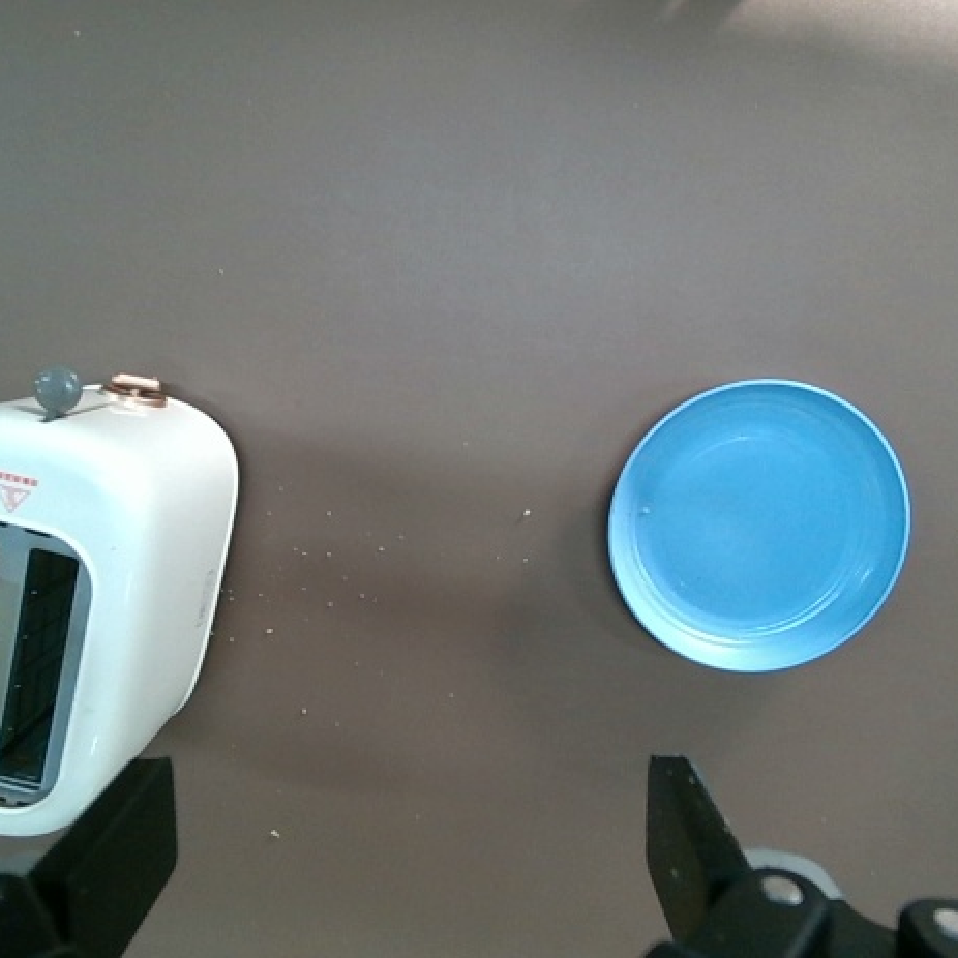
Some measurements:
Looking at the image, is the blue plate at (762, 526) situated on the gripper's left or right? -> right
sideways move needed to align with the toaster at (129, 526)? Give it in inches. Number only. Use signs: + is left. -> 6.0
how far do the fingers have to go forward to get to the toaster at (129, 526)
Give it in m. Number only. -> 0.223
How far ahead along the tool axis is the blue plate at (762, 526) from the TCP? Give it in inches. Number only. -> 15.1
